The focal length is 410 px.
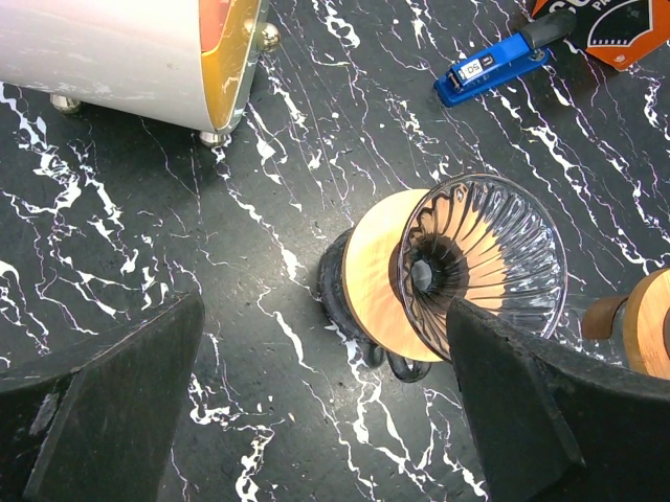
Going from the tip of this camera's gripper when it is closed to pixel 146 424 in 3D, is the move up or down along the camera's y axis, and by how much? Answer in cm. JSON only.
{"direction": "down", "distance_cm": 2.5}

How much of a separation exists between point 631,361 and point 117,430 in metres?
0.310

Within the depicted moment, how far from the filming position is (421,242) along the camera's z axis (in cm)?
27.5

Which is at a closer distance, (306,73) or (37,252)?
(37,252)

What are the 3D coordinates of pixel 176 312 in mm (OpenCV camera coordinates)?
(-46, 18, 125)

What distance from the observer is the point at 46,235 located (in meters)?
0.337

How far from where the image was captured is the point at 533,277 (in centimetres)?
25.1

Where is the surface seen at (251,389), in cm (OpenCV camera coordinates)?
(-6.4, 11.6, 34.8)

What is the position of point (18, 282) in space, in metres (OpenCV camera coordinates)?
(-0.249, 0.024, 0.327)

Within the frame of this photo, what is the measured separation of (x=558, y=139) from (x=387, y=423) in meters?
0.360

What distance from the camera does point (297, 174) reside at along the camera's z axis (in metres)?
0.390

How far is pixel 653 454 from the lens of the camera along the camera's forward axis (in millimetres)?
55

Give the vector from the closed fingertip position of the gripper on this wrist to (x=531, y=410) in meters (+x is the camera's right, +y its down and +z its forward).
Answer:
(0.045, 0.014, -0.064)

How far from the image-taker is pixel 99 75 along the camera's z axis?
234 millimetres

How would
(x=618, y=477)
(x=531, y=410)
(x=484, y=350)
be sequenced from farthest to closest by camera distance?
1. (x=484, y=350)
2. (x=531, y=410)
3. (x=618, y=477)

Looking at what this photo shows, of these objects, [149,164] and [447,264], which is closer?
[447,264]

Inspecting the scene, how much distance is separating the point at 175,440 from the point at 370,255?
0.220 m

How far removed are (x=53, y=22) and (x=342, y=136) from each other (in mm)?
254

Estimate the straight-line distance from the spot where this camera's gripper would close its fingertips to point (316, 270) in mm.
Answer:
228

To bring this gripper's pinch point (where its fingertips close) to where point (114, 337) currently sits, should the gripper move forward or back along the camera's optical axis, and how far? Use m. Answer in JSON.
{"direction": "back", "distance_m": 0.050}

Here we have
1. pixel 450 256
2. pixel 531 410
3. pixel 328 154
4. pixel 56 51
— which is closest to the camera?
pixel 531 410

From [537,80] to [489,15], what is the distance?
0.307ft

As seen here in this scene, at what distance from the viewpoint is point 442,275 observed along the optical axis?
11.62 inches

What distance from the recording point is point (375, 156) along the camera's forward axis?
0.409m

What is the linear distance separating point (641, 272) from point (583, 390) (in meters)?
0.488

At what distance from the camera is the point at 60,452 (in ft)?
0.234

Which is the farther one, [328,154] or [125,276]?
[328,154]
